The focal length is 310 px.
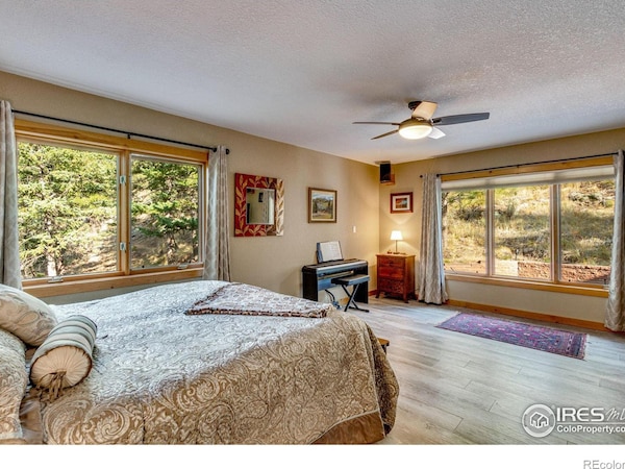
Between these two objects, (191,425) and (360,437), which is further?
(360,437)

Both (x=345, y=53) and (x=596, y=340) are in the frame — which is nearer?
(x=345, y=53)

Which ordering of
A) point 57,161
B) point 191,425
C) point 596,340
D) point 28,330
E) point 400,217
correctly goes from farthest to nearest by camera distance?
point 400,217 → point 596,340 → point 57,161 → point 28,330 → point 191,425

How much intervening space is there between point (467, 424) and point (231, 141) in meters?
3.52

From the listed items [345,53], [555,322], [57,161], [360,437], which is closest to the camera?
[360,437]

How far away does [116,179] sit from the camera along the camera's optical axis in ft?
9.74

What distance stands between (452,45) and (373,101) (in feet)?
3.07

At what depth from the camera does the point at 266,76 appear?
244 centimetres

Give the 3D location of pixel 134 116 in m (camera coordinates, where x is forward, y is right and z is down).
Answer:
(3.00, -1.69, -1.13)

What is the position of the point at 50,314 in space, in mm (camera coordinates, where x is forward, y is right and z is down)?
(1526, -1265, 385)

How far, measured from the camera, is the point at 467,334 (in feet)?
12.1

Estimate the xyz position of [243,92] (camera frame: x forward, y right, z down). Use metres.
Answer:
(2.73, -0.60, -1.24)

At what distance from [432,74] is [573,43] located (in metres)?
0.85

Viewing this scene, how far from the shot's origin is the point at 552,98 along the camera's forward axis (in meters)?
2.80

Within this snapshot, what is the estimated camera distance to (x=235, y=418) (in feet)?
4.03

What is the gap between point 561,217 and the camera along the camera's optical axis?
419 cm

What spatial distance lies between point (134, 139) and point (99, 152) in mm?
324

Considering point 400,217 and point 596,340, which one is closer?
point 596,340

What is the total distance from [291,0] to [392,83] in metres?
1.18

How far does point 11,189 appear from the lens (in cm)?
232

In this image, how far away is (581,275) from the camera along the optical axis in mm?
4064

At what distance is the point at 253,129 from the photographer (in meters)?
3.75

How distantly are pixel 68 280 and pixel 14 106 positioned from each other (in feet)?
4.61
